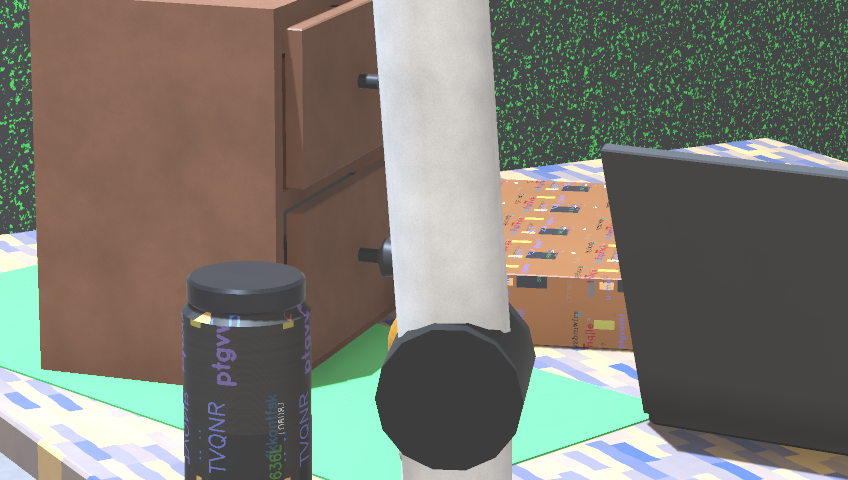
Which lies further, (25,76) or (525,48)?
(525,48)

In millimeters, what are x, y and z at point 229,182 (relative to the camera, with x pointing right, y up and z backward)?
(-126, 37, -1803)

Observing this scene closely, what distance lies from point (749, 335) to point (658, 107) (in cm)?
427.5

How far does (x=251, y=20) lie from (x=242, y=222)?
5.25 inches

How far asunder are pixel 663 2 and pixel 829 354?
4267mm

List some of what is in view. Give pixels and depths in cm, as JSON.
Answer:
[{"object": "jar", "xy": [247, 373], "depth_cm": 155.9}]

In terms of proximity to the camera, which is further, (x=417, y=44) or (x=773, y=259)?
(x=773, y=259)

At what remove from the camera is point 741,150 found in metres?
2.563

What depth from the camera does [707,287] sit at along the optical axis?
1690mm

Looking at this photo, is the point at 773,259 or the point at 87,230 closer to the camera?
the point at 773,259

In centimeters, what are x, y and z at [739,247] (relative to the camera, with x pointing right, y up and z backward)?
(18.8, -0.4, -166.1)

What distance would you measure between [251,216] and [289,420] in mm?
258

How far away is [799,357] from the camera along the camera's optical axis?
1689 millimetres

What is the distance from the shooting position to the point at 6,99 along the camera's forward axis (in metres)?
4.733

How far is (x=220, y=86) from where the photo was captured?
178.9 centimetres

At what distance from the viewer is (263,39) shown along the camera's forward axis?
1.771 metres

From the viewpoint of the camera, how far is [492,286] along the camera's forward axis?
4.823 feet

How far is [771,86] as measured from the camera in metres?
6.210
